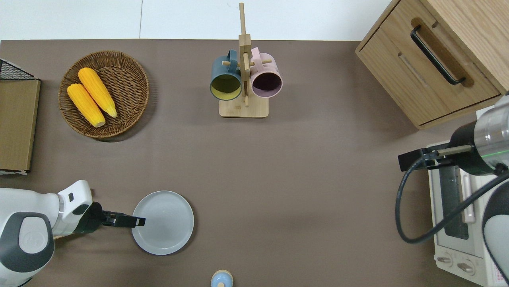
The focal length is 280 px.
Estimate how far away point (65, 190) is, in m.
0.611
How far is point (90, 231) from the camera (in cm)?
64.7
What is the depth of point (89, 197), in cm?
59.4
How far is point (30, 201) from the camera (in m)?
0.536
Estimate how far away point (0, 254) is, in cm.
45.3
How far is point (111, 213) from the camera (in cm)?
69.3
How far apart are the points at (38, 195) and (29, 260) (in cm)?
14.2
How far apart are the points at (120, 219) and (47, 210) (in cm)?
15.0
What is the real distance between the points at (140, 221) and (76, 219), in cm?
16.2
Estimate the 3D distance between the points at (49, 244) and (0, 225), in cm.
8.2
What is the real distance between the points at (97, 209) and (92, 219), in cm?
2.6
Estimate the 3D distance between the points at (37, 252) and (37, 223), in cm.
5.4
